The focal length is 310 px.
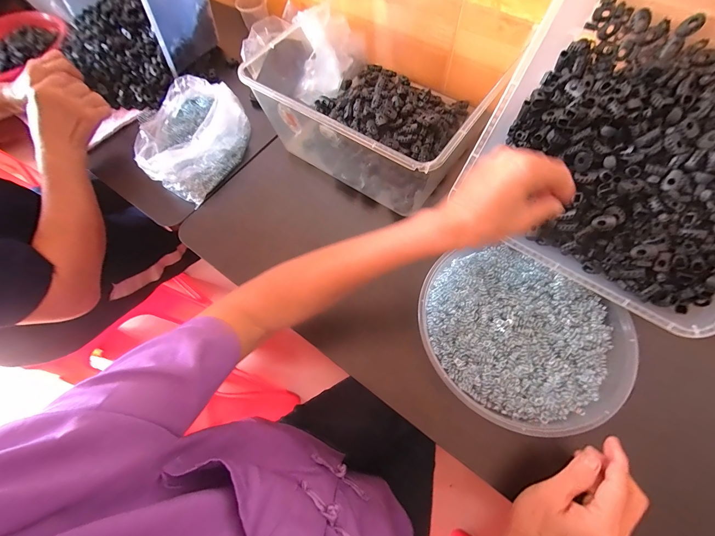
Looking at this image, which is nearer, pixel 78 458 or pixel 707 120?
pixel 78 458

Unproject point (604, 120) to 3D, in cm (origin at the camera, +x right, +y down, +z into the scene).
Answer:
(27.3, -16.3, 34.0)

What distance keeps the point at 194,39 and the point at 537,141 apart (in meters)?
0.69

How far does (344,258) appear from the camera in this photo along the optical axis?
279 millimetres

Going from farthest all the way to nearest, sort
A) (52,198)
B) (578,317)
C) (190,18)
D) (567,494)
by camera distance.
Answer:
(190,18) > (52,198) > (578,317) > (567,494)

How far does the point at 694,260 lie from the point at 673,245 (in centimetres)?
2.3

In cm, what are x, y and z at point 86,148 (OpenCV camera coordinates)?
(-49.2, -21.7, 55.7)

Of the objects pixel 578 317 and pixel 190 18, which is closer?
pixel 578 317

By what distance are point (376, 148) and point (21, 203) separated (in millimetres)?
605

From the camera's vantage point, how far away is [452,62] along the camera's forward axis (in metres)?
0.52

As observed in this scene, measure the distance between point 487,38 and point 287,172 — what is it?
369 millimetres

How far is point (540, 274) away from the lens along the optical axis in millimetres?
389

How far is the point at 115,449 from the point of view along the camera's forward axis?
0.576 ft

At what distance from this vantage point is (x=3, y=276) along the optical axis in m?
0.46

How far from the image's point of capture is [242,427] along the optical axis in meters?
0.31

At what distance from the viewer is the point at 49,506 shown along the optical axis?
146mm

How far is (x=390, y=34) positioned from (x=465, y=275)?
0.46 metres

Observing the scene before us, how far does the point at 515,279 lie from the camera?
0.40m

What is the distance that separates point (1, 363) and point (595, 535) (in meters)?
0.87

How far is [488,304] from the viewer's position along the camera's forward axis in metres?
0.38

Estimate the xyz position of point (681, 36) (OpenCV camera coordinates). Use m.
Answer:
(0.354, -0.253, 0.336)

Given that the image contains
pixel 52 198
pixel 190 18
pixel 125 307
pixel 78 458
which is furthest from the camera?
pixel 125 307

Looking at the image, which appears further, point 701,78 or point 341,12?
point 341,12
